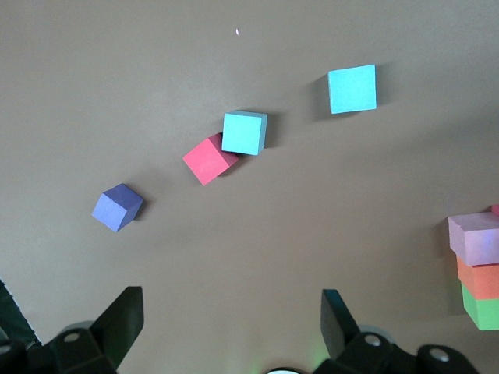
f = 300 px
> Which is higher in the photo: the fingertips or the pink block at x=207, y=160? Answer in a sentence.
The pink block at x=207, y=160 is higher in the photo.
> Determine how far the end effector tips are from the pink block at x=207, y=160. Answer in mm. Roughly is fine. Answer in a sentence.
The pink block at x=207, y=160 sits 358 mm from the gripper's fingertips.
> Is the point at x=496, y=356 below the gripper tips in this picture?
Yes.
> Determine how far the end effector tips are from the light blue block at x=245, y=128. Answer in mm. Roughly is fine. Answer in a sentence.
The light blue block at x=245, y=128 sits 341 mm from the gripper's fingertips.
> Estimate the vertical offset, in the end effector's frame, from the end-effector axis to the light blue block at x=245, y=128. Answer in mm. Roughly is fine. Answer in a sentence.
The up/down offset of the light blue block at x=245, y=128 from the tool axis, in the gripper frame, is 131 mm up.
